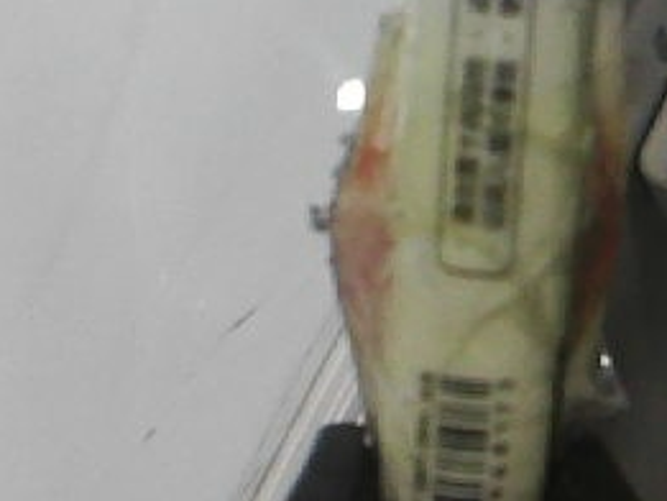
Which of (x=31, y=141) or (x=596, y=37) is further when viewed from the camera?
(x=31, y=141)

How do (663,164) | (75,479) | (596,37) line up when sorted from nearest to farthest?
(596,37) → (75,479) → (663,164)

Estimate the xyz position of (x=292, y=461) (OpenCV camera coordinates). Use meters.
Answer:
(-0.006, 0.033, 0.202)

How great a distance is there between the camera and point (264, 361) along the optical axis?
0.204 m

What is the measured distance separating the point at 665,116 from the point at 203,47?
0.201 metres

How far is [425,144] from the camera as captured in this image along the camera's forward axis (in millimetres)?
94

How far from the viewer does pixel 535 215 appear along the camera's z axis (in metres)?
0.095

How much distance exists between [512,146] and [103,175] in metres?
0.120

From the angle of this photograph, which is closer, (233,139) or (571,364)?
(571,364)

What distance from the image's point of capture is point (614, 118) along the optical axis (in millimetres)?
99

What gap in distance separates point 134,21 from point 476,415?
0.407ft

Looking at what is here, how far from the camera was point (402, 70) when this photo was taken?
3.75 inches

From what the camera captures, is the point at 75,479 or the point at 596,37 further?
the point at 75,479

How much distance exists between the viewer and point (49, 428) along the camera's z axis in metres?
0.196

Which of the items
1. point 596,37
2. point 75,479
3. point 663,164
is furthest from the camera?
point 663,164

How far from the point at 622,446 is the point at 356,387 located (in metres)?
0.219

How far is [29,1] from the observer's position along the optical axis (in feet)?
0.665

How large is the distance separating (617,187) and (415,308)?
21 mm

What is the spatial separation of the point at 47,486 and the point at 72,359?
0.019 meters

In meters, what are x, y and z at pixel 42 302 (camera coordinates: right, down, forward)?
(-0.044, 0.008, 0.198)

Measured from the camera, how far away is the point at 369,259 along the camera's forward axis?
10.4 centimetres

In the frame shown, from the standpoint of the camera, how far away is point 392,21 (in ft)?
0.511

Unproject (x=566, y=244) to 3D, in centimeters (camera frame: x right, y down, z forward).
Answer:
(1.8, 0.0, 9.7)
